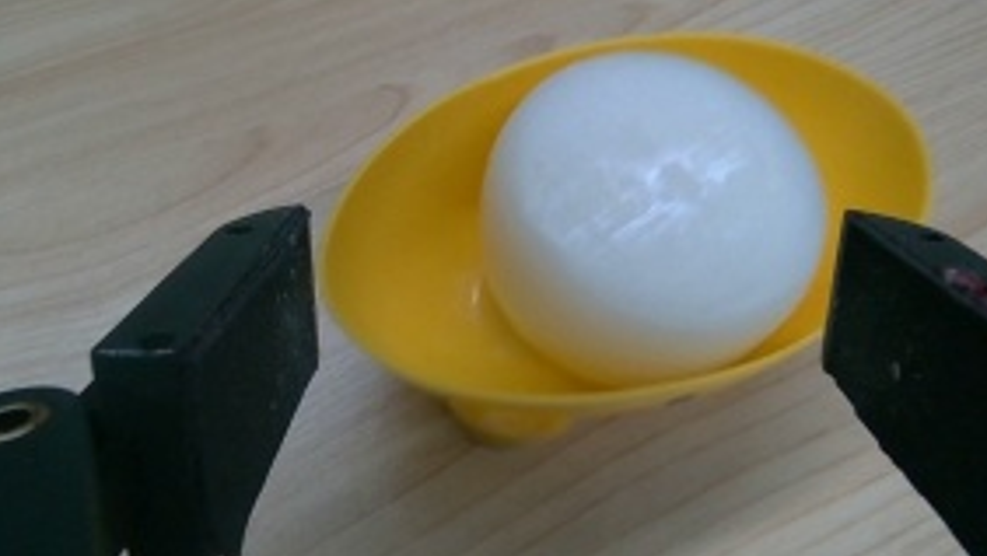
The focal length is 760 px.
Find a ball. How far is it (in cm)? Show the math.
Location: (652, 215)
Edge pixels: (484, 216), (827, 216)
Size in pixels = 827 - 484 = 343 px
Physical size: about 6.4 cm
Distance from the camera = focal length * physical size / size in pixels = 760 * 6.4 / 343 = 14.2 cm
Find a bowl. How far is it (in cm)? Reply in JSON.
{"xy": [404, 267], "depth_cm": 15.5}
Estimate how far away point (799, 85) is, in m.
0.171
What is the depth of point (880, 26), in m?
0.255
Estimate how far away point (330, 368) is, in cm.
18.1
